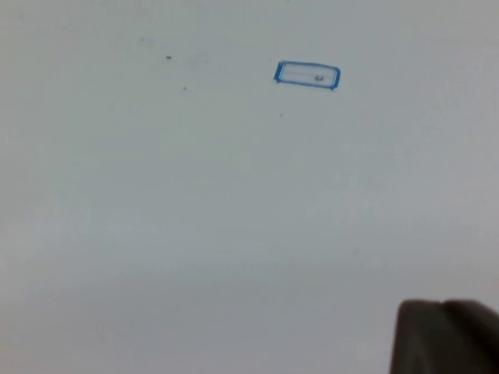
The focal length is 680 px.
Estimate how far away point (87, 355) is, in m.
0.285
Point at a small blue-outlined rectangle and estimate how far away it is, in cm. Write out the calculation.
Pixel: (308, 74)
Opposite edges: (276, 70), (340, 79)
Size in the image = √((340 - 276)² + (79 - 70)²) = 65 px
True size ≈ 4.0 cm
Distance = focal length × true size / size in the image = 680 × 4.0 / 65 = 41.8 cm
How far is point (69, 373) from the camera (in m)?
0.279
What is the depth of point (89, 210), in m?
0.345
